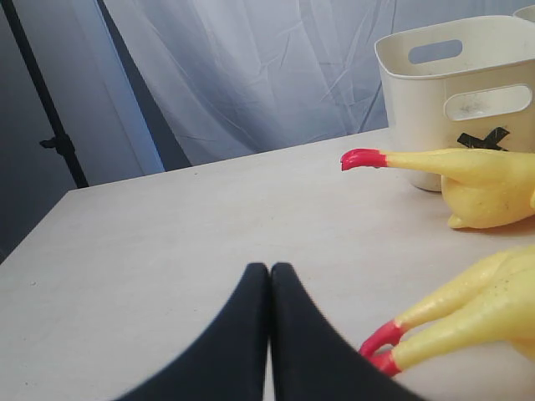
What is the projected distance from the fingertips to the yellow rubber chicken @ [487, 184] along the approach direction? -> 25.5 centimeters
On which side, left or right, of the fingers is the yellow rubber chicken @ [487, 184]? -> Right
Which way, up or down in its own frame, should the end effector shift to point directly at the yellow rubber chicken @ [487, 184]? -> Down
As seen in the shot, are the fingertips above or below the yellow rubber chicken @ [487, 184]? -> Below
